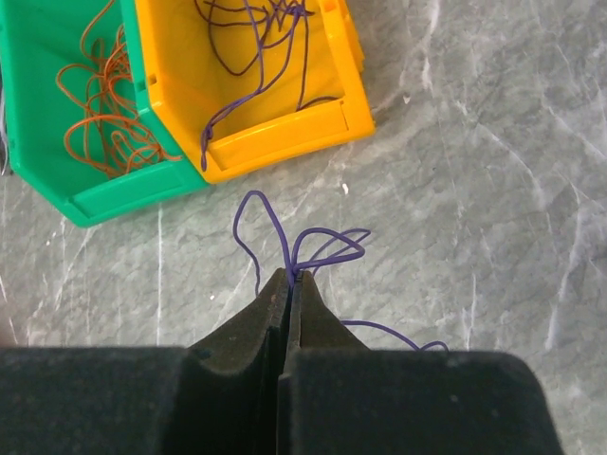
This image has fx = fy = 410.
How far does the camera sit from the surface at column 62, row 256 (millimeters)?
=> 369mm
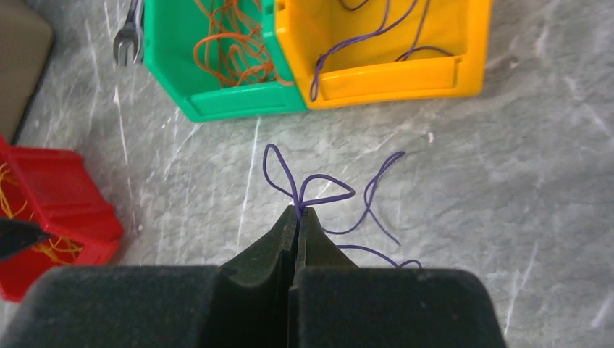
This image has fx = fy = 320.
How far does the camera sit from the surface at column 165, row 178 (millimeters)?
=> 348mm
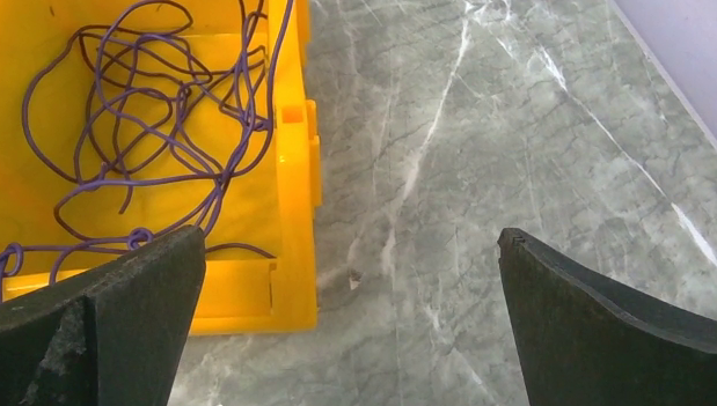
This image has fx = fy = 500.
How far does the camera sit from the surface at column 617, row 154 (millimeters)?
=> 249mm
